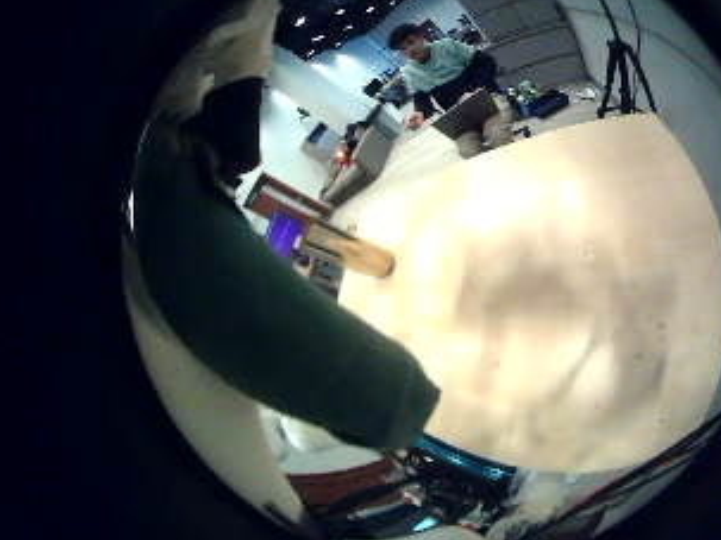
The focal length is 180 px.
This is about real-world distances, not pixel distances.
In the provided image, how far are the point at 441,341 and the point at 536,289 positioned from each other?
0.759ft

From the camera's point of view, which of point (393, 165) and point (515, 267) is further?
point (393, 165)

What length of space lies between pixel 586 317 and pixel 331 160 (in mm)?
4515

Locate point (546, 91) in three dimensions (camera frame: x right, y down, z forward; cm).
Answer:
(139.3, -159.9, 44.3)

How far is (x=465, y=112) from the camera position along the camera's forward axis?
511mm

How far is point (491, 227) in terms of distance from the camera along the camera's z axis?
12.06 inches

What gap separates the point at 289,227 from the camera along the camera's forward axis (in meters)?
2.021

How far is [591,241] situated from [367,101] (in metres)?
5.294

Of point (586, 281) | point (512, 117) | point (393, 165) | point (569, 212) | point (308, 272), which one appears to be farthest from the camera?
point (393, 165)

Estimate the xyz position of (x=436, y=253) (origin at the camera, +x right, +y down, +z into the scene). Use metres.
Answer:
(0.193, -0.041, 0.435)

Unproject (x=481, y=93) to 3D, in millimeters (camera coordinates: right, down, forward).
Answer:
(409, -736, 392)

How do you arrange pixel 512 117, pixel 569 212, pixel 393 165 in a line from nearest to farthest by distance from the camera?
pixel 569 212, pixel 512 117, pixel 393 165

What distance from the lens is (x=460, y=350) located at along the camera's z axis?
313mm

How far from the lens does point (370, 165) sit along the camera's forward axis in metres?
2.625

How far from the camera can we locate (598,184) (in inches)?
3.68

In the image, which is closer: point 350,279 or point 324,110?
point 350,279

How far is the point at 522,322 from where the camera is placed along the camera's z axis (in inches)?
8.48

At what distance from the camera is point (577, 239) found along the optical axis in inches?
5.58

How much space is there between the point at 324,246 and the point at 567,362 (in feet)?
1.853

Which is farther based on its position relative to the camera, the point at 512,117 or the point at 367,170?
the point at 367,170

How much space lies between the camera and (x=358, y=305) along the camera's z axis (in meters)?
0.712

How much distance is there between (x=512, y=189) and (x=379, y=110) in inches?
137.40

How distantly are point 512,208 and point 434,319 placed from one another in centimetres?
31.8
